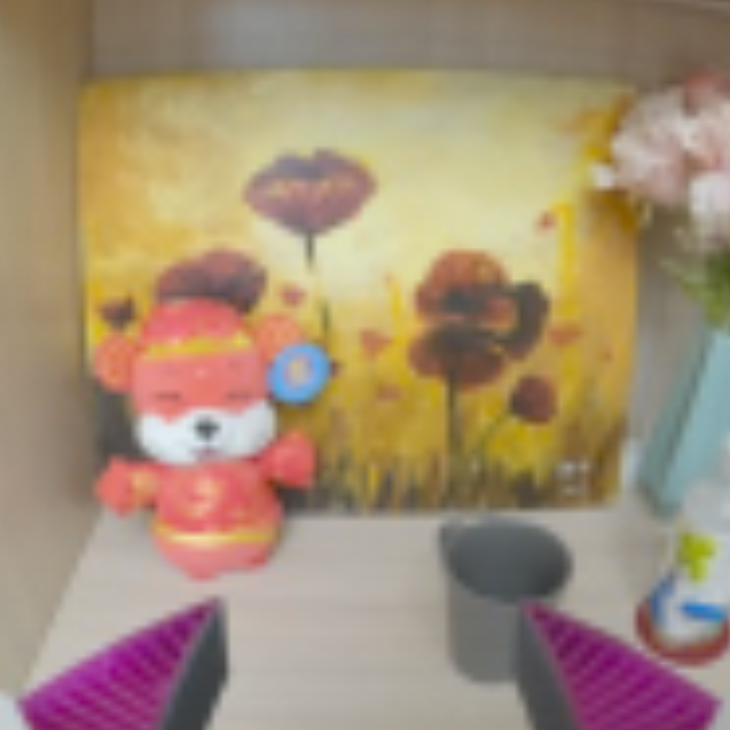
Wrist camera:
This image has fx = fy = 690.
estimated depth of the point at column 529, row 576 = 48 cm
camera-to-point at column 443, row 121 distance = 55 cm
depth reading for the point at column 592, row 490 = 64 cm
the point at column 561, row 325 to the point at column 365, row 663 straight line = 33 cm
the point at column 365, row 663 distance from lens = 49 cm
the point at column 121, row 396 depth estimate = 60 cm
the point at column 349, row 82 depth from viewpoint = 54 cm
